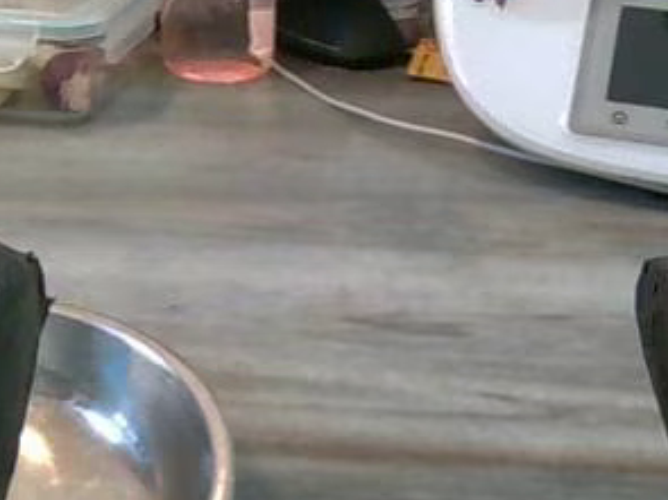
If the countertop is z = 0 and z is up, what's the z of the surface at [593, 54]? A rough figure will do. 6cm
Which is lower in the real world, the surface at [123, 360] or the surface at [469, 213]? the surface at [469, 213]
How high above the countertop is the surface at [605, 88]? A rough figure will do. 5cm
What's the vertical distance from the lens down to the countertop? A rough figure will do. 18cm
